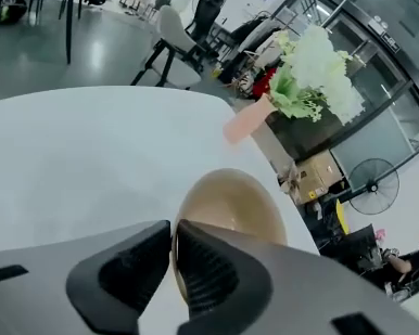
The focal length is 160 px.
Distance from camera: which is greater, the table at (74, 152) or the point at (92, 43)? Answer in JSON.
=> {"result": "point at (92, 43)"}
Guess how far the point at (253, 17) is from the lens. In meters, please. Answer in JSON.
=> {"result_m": 2.566}
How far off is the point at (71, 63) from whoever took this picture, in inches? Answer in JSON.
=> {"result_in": 38.6}
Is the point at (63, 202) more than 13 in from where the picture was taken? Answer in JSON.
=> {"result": false}
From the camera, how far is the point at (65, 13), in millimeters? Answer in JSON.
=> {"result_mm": 1144}
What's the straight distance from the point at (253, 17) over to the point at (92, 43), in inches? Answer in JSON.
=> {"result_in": 122.0}
